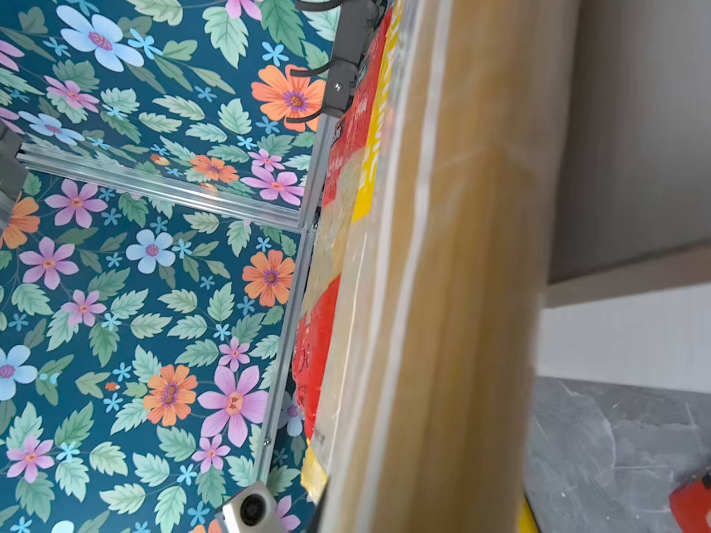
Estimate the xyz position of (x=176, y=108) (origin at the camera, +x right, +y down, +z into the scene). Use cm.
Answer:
(-26.9, -22.5, 59.5)

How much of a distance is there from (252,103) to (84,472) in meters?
0.662

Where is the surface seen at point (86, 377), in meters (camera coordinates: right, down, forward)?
(-0.494, 0.194, 0.725)

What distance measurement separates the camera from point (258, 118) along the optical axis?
1.928 ft

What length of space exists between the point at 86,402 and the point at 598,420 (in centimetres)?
84.1

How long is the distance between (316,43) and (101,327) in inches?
25.26

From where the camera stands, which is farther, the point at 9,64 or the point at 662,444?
the point at 9,64

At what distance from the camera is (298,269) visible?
0.845 m

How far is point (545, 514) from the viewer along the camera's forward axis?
490mm

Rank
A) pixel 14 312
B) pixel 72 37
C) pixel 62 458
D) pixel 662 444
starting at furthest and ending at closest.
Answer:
pixel 14 312, pixel 62 458, pixel 72 37, pixel 662 444

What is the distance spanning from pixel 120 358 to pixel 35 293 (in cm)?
19.0

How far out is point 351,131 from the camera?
32.6cm

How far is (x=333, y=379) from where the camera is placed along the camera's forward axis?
0.194m

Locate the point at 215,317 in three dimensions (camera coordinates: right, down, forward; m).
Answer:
(-0.287, 0.101, 0.800)

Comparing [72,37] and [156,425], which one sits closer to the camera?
[72,37]

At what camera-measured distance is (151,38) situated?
477mm

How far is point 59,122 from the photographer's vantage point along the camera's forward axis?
67.9 cm

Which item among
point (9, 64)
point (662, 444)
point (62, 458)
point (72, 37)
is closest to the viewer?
point (662, 444)

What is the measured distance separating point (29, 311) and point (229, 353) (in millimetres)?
361

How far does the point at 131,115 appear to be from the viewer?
2.061ft

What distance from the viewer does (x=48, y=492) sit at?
2.186 ft

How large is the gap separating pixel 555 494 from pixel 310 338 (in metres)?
0.439

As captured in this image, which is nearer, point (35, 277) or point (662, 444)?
point (662, 444)
